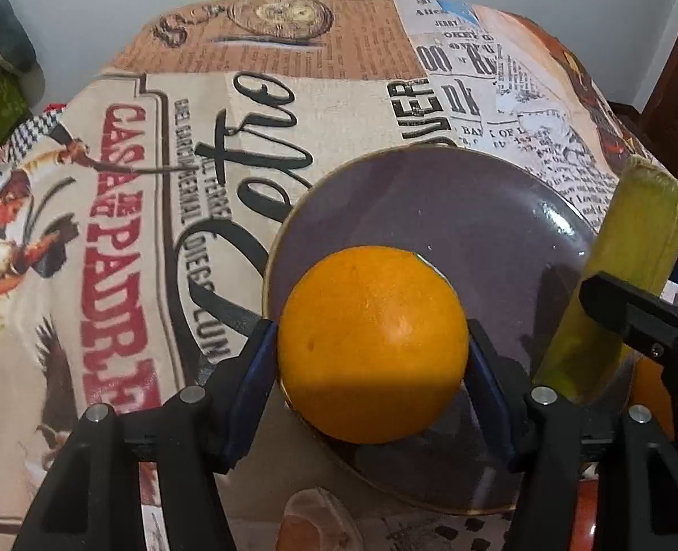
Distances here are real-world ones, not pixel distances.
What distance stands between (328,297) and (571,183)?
0.718 feet

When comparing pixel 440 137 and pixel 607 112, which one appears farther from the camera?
pixel 607 112

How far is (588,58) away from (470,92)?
5.193ft

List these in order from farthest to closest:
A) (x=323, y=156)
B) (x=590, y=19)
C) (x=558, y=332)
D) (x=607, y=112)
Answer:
(x=590, y=19) → (x=607, y=112) → (x=323, y=156) → (x=558, y=332)

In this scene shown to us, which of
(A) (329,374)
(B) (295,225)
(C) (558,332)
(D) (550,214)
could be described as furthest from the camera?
(D) (550,214)

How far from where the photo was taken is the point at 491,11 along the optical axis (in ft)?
1.148

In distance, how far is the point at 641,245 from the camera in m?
0.086

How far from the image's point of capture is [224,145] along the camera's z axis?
0.230m

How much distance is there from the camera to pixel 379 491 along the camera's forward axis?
122mm

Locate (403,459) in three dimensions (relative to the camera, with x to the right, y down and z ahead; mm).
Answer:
(22, 70, 118)

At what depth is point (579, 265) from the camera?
6.53 inches

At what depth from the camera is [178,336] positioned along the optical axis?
146 millimetres

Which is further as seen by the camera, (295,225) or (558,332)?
(295,225)

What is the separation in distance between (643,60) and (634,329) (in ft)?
7.159

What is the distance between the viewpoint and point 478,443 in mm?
128

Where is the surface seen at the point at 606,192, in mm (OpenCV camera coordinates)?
(206, -59, 207)

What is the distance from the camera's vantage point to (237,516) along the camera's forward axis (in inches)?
4.44

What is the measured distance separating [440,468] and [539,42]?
48.3 cm

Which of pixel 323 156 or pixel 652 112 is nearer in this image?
pixel 323 156

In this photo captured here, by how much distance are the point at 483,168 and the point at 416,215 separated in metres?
0.056

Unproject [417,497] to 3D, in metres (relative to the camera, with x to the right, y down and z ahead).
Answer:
(0.026, 0.081, 0.105)

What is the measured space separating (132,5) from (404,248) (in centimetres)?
123.6

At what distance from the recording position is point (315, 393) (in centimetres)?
9.2
